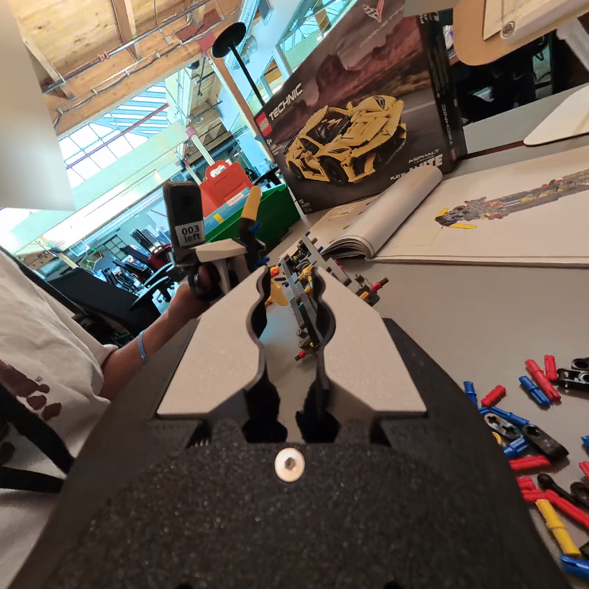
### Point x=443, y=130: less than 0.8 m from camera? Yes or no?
yes

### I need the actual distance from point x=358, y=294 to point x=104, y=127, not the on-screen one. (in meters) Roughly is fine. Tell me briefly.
Point x=104, y=127 lies at a distance from point x=358, y=294 of about 6.94 m.

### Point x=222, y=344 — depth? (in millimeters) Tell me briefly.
The camera is separated from point x=222, y=344 by 83 mm.

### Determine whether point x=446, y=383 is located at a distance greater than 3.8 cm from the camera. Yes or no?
yes

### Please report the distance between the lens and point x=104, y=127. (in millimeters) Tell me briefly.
From the lens, point x=104, y=127 is about 4928 mm away.

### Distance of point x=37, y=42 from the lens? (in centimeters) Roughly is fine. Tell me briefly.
From the lens, point x=37, y=42 is about 302 cm away.

